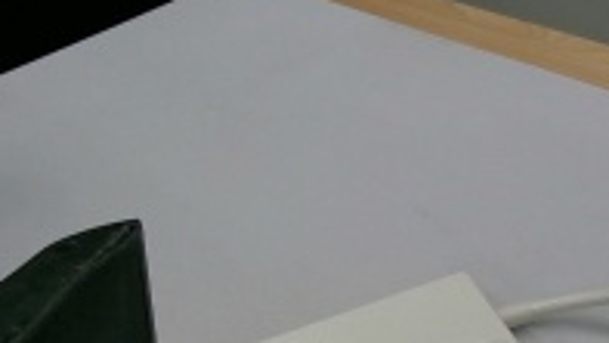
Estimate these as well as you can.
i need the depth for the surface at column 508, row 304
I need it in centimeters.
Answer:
30.3cm from the camera.
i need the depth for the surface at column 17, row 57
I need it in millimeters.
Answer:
About 1181mm.
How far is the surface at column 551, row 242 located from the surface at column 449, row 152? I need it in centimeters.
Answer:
Straight line: 9.6cm.
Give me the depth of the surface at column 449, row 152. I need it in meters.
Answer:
Roughly 0.405m.
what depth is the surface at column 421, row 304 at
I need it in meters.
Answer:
Somewhere near 0.281m.
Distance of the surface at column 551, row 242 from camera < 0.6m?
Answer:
yes
